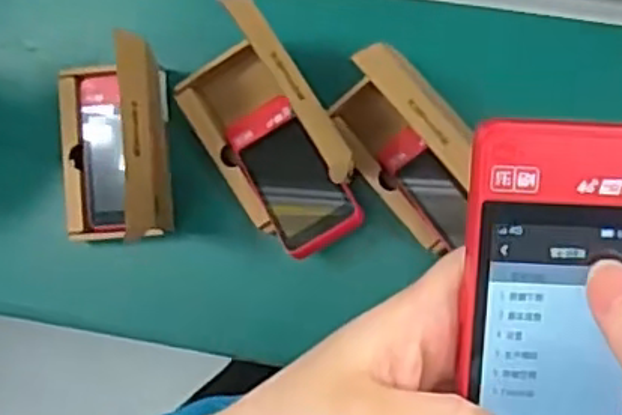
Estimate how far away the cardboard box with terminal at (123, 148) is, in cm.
63.1
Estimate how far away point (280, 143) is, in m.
0.58
